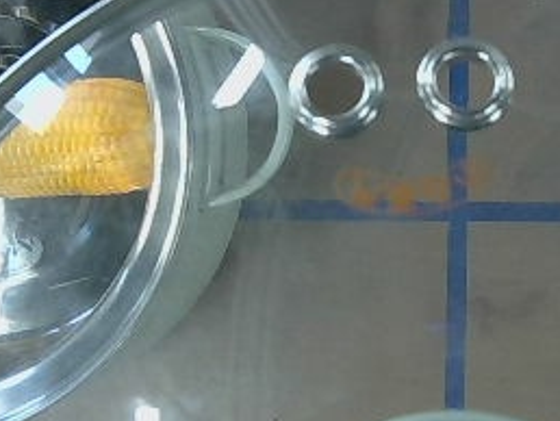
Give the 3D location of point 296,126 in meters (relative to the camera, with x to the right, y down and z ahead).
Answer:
(0.004, -0.022, 0.268)

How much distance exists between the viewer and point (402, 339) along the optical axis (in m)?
0.44

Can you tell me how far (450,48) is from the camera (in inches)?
9.60

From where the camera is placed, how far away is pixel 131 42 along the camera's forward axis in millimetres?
196

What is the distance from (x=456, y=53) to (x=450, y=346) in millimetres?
270

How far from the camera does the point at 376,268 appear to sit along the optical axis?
423 mm

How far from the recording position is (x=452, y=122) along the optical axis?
0.28m

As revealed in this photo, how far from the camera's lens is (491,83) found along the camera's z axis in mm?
254

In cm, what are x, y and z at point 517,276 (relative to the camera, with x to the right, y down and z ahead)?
(11.6, 3.3, 48.3)

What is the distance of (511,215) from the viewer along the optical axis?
47.9cm

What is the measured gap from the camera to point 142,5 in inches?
7.43

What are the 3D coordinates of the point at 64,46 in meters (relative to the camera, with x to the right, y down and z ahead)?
(-0.040, -0.030, 0.191)

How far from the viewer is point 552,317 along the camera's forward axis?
492 millimetres
